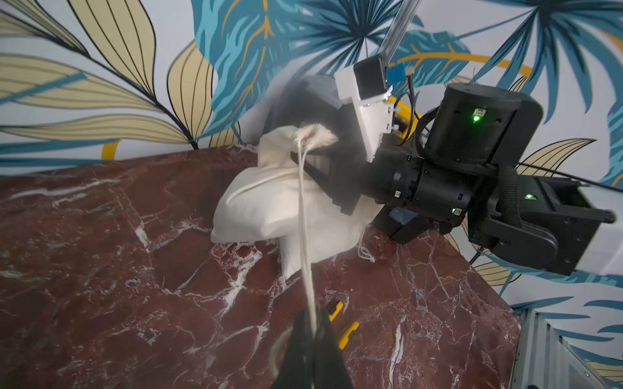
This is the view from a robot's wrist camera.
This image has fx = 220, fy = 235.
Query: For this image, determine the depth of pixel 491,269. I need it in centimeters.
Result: 62.6
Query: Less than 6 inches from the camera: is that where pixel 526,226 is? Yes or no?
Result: No
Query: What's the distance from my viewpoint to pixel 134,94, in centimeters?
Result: 35.6
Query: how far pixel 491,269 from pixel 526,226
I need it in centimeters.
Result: 58.1
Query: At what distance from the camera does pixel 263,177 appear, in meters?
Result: 0.275
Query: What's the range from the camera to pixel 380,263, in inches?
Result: 19.0
